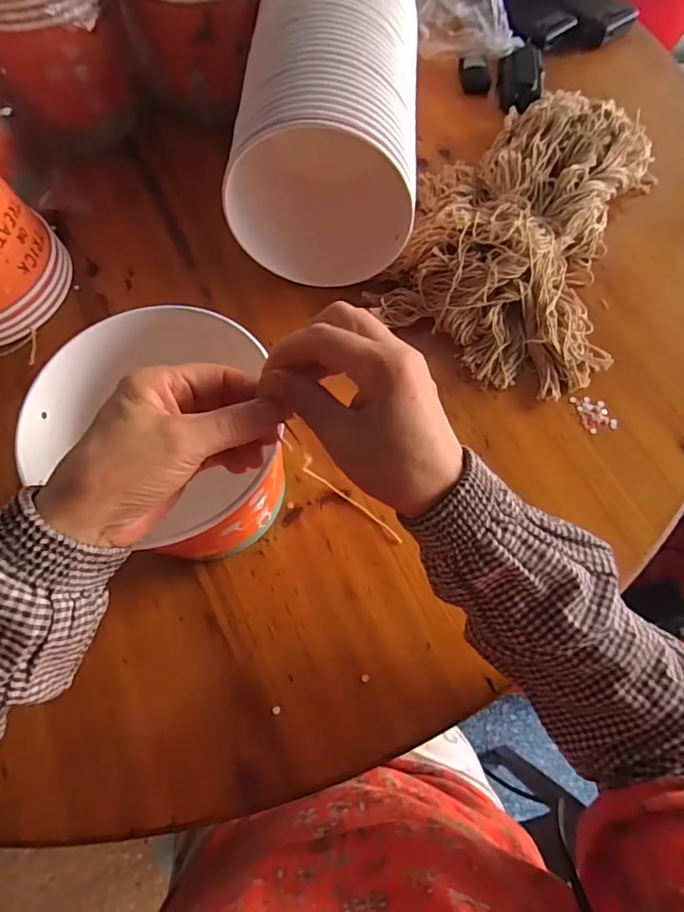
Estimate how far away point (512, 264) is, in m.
0.467
